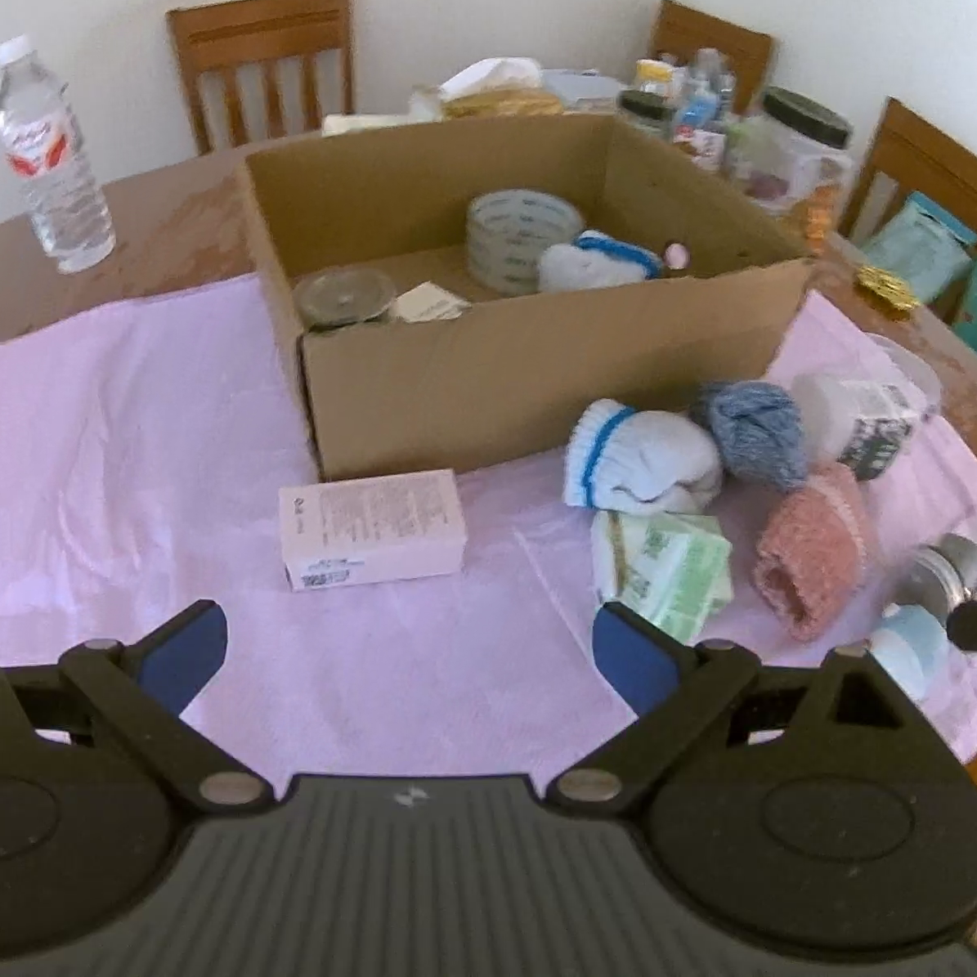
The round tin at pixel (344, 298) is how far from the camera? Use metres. Its depth is about 0.281 metres.
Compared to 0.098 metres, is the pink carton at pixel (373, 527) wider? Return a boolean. false
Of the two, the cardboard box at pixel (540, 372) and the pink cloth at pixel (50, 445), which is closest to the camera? The cardboard box sits closer.
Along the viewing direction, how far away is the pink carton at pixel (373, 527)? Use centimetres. I'd estimate 25.0 centimetres.
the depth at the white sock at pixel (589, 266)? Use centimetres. Somewhere near 35.2 centimetres.
